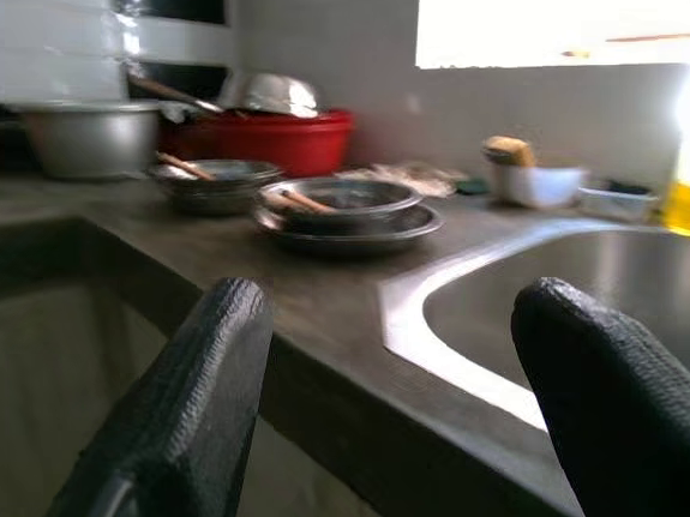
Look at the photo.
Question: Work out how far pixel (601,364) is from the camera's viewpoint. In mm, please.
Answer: The depth is 72 mm.

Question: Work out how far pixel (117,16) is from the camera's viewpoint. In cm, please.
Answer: That's 105.6 cm.

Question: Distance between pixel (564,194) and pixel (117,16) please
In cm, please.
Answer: It comes to 99.4 cm.

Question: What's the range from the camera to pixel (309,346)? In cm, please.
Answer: Close to 29.7 cm.

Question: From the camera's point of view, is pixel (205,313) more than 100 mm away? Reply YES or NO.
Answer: NO

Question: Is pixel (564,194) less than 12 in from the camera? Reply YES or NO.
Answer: NO

